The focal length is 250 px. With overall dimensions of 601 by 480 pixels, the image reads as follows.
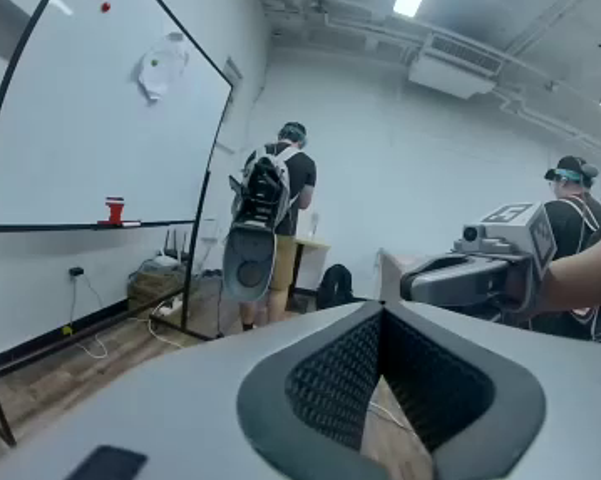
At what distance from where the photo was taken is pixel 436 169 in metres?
2.98

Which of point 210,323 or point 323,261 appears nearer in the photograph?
point 210,323

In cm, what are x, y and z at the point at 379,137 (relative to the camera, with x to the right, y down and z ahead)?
(101.0, -135.1, 304.8)

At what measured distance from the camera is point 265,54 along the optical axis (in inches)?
118.95

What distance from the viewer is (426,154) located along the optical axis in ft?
9.76

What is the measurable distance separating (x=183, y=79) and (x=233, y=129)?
1944 millimetres

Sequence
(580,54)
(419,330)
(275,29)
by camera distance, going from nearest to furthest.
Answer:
(419,330) → (580,54) → (275,29)

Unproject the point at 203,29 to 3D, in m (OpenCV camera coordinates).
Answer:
(-0.963, -1.680, 1.716)

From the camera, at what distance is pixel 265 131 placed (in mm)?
3248

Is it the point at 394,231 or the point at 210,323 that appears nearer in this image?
the point at 210,323

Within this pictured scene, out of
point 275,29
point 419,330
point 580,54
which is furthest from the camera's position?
point 275,29

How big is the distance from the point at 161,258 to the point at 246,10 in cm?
263.2

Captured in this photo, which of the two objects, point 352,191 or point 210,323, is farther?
point 352,191

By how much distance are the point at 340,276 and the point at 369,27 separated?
121.38 inches

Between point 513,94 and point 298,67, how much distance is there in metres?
3.10

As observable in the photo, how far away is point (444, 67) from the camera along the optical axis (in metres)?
2.15

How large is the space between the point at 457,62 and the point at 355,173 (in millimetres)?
1924

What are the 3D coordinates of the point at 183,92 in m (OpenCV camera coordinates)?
(-0.645, -0.701, 1.166)

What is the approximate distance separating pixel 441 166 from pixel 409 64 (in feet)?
5.21

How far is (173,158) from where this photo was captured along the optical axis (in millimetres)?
1303

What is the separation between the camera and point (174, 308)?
2134 mm

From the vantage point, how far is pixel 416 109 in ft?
9.56

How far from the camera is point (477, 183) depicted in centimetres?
291.1
